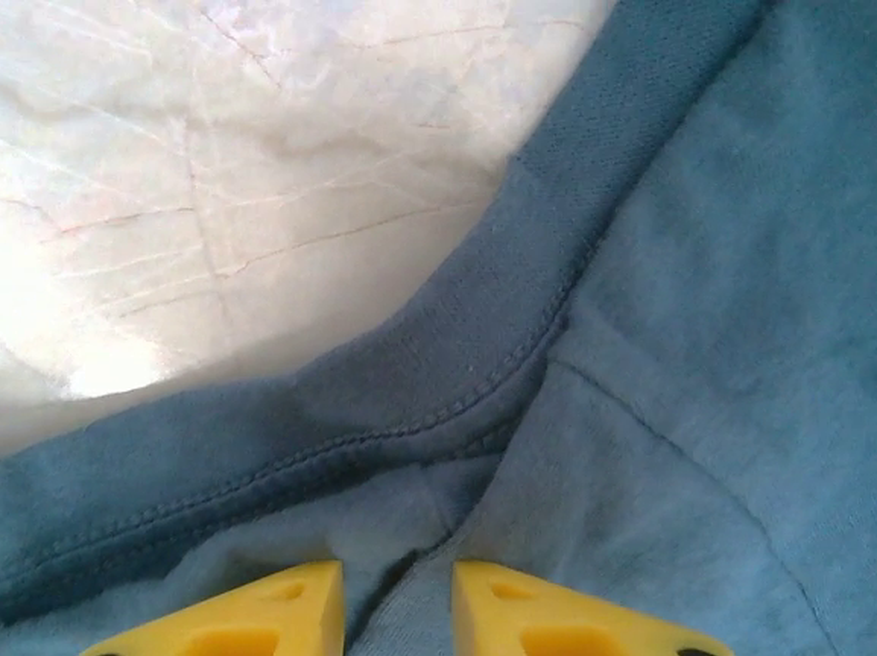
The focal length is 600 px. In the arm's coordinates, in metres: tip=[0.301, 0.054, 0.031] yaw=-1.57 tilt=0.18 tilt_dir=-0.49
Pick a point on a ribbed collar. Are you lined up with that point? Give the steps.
Ribbed collar: pixel (493, 350)
Going straight down, the gripper lands at: (397, 592)
Gap right in the image ~ 0.014 m
Gap up in the image ~ 0.037 m
Image right, in the arm's axes = (cos(yaw), sin(yaw)) = (cos(-1.57), sin(-1.57)) = (0.001, -1.000)
Image up, in the arm's axes = (-sin(yaw), cos(yaw)) = (1.000, 0.001)
Move = gap right * image right + gap up * image up = 0.014 * (0.001, -1.000) + 0.037 * (1.000, 0.001) = (0.037, -0.014) m
Target = tip + move = (0.301, 0.054) + (0.037, -0.014) = (0.338, 0.040) m
Length of the move = sqrt(0.037**2 + (-0.014)**2) = 0.040 m
Lined up (within 0.02 m)? 0.040 >= 0.02, so no
